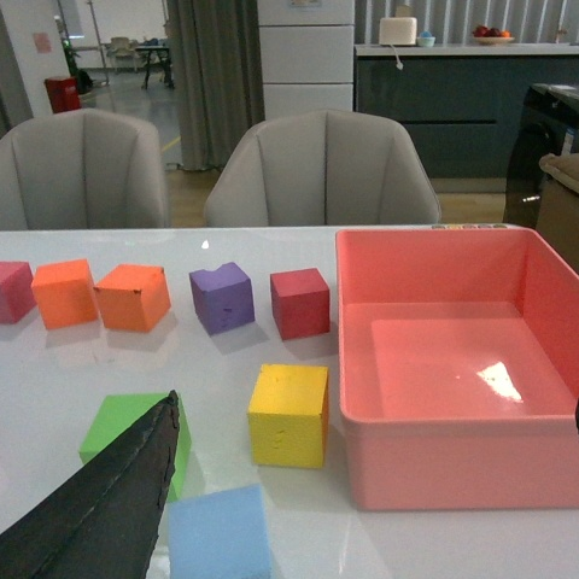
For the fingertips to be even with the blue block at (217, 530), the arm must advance 10.3 cm.
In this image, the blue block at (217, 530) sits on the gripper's left.
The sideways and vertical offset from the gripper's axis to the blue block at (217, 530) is 7.0 cm left and 19.8 cm down.
